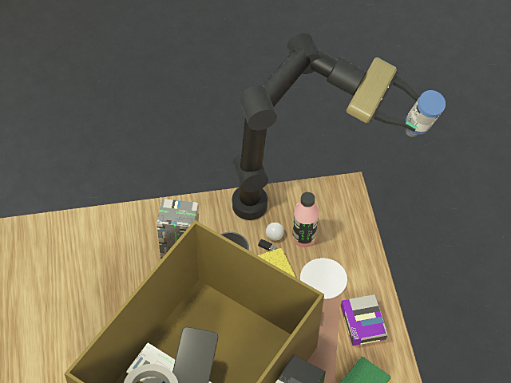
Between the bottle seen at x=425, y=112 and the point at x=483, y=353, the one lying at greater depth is the point at x=483, y=353.
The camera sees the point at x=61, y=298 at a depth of 2.17m.
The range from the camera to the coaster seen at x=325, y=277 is 2.20m.
